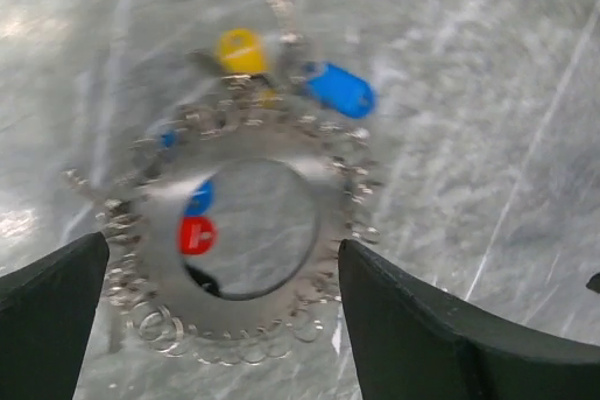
- how far away is the yellow key located at (241, 55) from the red key located at (197, 229)
- 3.8 inches
- Where along the depth axis is the blue key located at (339, 90), counting from the camera?
- 10.1 inches
- In the real world, how wide is the yellow key located at (241, 55)?
- 1.0 inches
- At what distance from the camera does the red key located at (197, 229) appear?
- 10.0 inches
